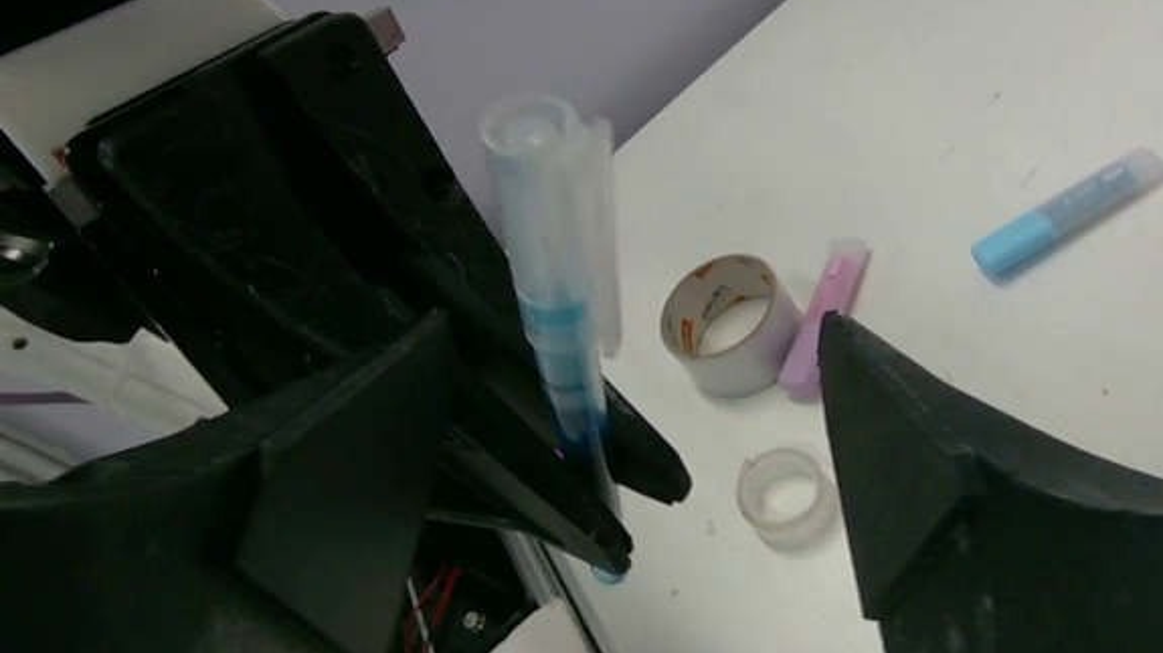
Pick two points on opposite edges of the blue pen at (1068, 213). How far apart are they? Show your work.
Physical span ≈ 12.2 cm
Endpoints: (979, 267), (1161, 158)
Apparent span = √((1161 - 979)² + (267 - 158)²) = 212 px
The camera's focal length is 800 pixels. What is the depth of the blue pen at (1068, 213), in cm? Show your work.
Distance from the camera = focal length · physical span / apparent span = 800 · 12.2 / 212 = 46.0 cm
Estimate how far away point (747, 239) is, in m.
0.602
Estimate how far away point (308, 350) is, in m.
0.152
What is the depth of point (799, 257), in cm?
56.1
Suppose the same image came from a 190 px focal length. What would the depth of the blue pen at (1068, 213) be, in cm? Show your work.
Distance from the camera = focal length · physical span / apparent span = 190 · 12.2 / 212 = 10.9 cm
